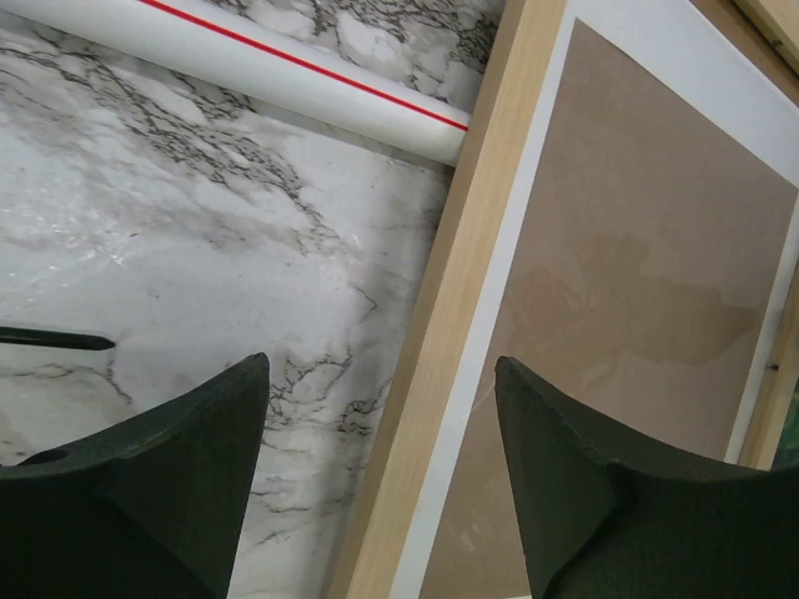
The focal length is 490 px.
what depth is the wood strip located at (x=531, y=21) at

21.7 cm

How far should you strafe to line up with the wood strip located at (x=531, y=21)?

6.4 cm to the right

